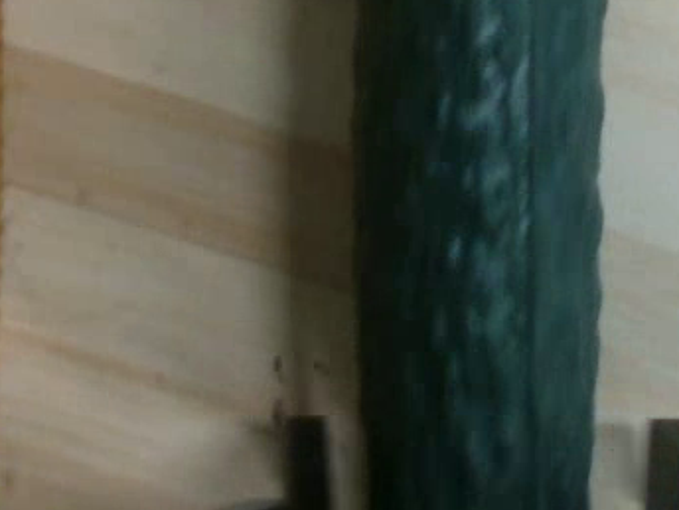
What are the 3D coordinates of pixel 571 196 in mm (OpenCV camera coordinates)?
(34, -8, 174)

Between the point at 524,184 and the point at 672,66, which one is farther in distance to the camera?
the point at 672,66

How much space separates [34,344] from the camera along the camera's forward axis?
8.29 inches

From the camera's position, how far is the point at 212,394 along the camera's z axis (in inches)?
8.30

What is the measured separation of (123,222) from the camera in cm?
21.1

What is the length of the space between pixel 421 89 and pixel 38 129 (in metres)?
0.08

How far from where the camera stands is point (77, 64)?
21.1 cm

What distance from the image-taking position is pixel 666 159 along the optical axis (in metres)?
0.21

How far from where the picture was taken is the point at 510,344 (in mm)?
171

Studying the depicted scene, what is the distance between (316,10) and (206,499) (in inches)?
3.50

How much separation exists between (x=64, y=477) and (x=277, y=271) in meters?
0.05

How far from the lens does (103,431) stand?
0.21 m

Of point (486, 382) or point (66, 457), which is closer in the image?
point (486, 382)

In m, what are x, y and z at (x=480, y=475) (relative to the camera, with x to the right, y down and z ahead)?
(0.020, 0.032, 0.172)

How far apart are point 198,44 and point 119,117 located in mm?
19

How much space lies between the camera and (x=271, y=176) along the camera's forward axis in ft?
0.69

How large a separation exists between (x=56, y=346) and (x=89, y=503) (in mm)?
28

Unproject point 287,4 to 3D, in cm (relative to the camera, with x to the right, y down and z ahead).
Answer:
(-0.9, -4.4, 21.2)

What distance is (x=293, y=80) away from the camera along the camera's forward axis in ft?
0.69

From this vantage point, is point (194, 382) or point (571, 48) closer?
point (571, 48)
